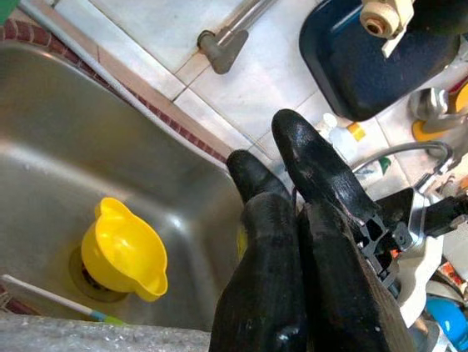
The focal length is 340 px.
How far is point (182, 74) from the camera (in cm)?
52.0
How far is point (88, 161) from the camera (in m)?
0.466
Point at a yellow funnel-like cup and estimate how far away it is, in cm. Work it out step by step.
Position in the image: (122, 252)
Edges: (90, 227), (167, 289)
Apparent size = √((167 − 90)² + (289 − 227)²) = 99 px
Real size ≈ 11.9 cm
Distance = focal length × real size / apparent size = 340 × 11.9 / 99 = 40.9 cm
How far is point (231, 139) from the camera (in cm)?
65.5
